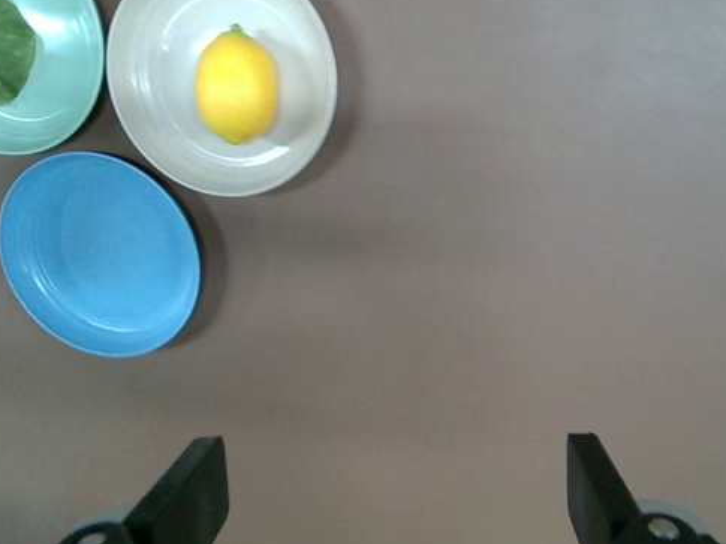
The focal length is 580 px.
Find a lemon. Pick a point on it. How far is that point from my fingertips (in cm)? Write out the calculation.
Where the fingertips would meet: at (398, 442), depth ≈ 16.4 cm
Lemon: at (235, 86), depth ≈ 44.3 cm
Forward = object depth − fingertip depth = 44.3 − 16.4 = 27.9 cm
Right of the fingertips ≈ -14.3 cm
Down from the fingertips ≈ -17.1 cm
Total distance = √(forward² + right² + down²) = √(27.9² + (-14.3)² + (-17.1)²) = 35.7 cm
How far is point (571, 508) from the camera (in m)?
0.145
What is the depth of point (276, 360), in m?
0.567
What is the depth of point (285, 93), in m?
0.494
